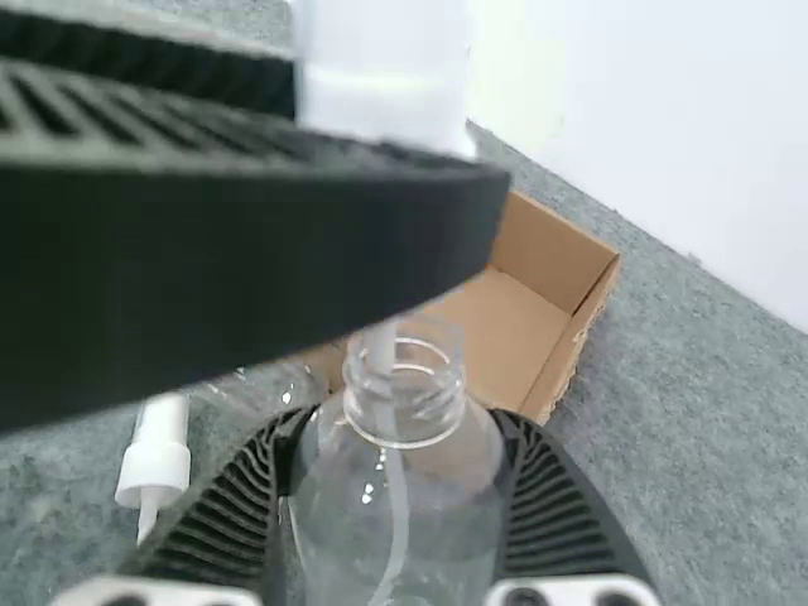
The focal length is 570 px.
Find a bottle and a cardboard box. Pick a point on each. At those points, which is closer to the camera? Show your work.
Bottle: pixel (397, 489), depth: about 10.0 cm
Cardboard box: pixel (525, 314), depth: about 36.0 cm
Depths: 10.0 < 36.0
Closer: bottle
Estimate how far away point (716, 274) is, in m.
0.467
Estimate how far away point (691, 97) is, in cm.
43.4
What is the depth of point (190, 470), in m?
0.220
